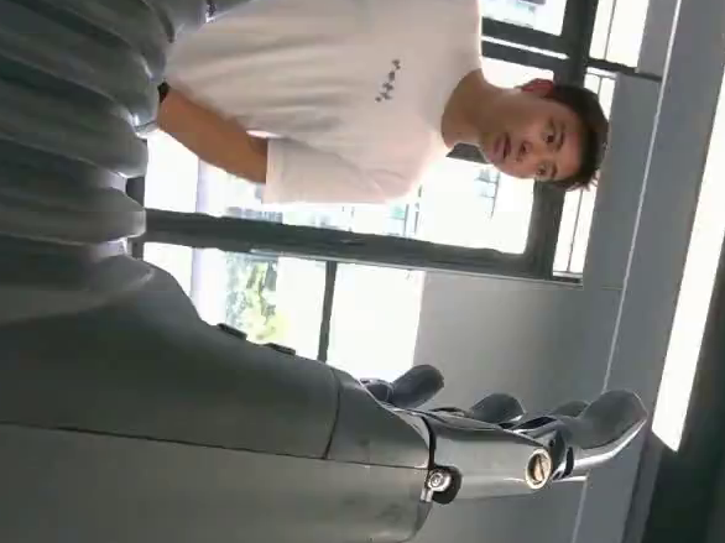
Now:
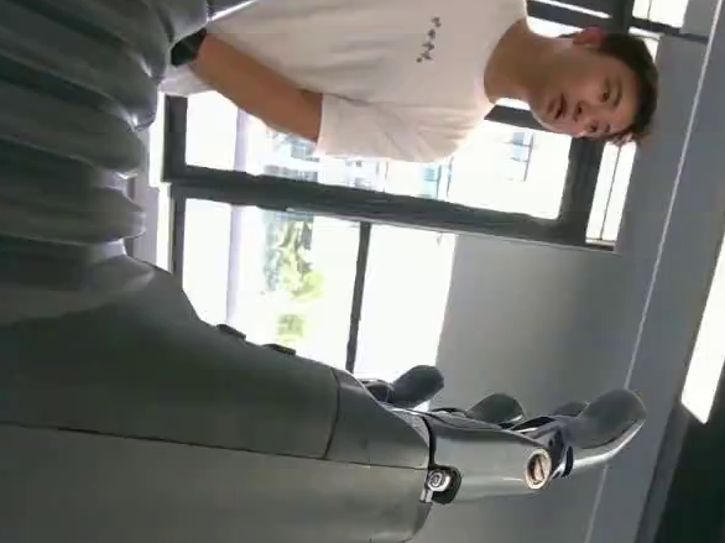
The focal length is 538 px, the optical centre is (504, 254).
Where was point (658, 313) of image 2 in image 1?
[626, 343]
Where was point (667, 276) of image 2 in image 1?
[633, 306]
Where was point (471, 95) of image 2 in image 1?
[428, 137]
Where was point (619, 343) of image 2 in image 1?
[589, 375]
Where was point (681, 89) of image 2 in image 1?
[638, 126]
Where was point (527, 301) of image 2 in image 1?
[497, 336]
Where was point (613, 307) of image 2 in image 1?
[581, 339]
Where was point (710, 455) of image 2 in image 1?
[684, 484]
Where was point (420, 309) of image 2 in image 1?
[388, 349]
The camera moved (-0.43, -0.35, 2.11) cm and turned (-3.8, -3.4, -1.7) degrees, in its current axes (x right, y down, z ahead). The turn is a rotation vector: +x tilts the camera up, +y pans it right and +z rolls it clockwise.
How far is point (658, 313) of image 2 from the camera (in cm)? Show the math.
Match in image 1: (626, 343)
Lens distortion: small
Without the rotation = (626, 343) rotated by (3.8, 3.4, 1.7) degrees = (657, 312)
Shift in x = 657 - 658 = -1 px, too small to triangulate
Depth by eye ≈ 335.4 cm
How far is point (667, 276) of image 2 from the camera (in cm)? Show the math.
Match in image 1: (633, 306)
Lens distortion: small
Without the rotation = (633, 306) rotated by (3.8, 3.4, 1.7) degrees = (666, 275)
Shift in x = 666 - 667 = -1 px, too small to triangulate
Depth by eye ≈ 334.7 cm
